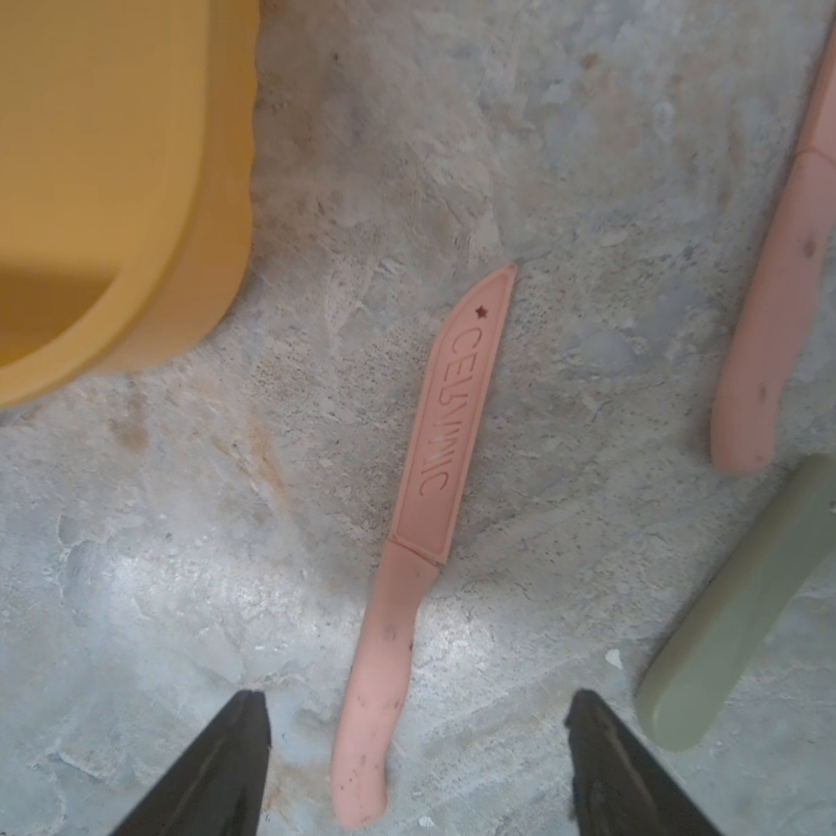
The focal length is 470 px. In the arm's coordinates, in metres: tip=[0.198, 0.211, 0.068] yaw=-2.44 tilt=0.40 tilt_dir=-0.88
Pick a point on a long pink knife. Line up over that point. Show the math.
Long pink knife: at (420, 507)
Where the gripper would land: (418, 596)
Gap right in the picture ~ 0.001 m
Gap up in the picture ~ 0.027 m
Picture right, in the arm's axes = (cos(yaw), sin(yaw)) = (cos(-2.44), sin(-2.44)) = (-0.764, -0.645)
Picture up, in the arm's axes = (-sin(yaw), cos(yaw)) = (0.645, -0.764)
Move = gap right * picture right + gap up * picture up = 0.001 * (-0.764, -0.645) + 0.027 * (0.645, -0.764) = (0.017, -0.021) m
Target = tip + move = (0.198, 0.211) + (0.017, -0.021) = (0.215, 0.190) m
Distance to move = sqrt(0.017**2 + (-0.021)**2) = 0.027 m
Lined up before moving (within 0.02 m)? 0.027 >= 0.02, so no
